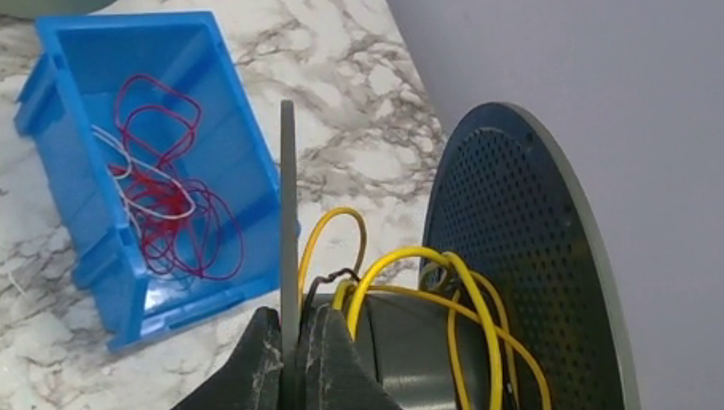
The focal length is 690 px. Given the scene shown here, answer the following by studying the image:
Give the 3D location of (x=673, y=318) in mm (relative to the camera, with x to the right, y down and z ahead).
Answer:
(360, 132, 804)

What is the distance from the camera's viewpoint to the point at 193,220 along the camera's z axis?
2.058 feet

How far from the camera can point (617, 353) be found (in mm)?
137

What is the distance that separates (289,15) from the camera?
0.815m

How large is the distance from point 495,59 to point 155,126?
462 millimetres

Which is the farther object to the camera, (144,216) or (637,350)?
(637,350)

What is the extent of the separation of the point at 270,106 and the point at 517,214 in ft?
1.946

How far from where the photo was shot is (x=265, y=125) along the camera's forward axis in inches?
28.87

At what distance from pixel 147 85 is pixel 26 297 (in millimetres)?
222

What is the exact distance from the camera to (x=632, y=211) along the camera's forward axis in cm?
81.4

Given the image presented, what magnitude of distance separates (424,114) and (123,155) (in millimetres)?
429

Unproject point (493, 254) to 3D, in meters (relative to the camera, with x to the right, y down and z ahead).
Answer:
(0.037, 0.014, 0.194)

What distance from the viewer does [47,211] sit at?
21.79 inches

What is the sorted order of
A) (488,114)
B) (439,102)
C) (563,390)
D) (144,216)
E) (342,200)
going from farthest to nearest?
1. (439,102)
2. (342,200)
3. (144,216)
4. (488,114)
5. (563,390)

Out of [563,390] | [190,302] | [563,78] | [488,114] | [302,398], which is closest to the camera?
[302,398]

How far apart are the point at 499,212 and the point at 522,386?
0.154 feet

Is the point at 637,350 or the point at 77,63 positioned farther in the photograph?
the point at 637,350

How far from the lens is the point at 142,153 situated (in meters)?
0.620

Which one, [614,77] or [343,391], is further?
[614,77]

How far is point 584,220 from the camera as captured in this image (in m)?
0.155

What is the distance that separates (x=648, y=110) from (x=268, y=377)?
0.767m

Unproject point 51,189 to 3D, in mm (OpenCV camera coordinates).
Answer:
(-255, -13, 558)

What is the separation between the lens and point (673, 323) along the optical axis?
2.641 ft
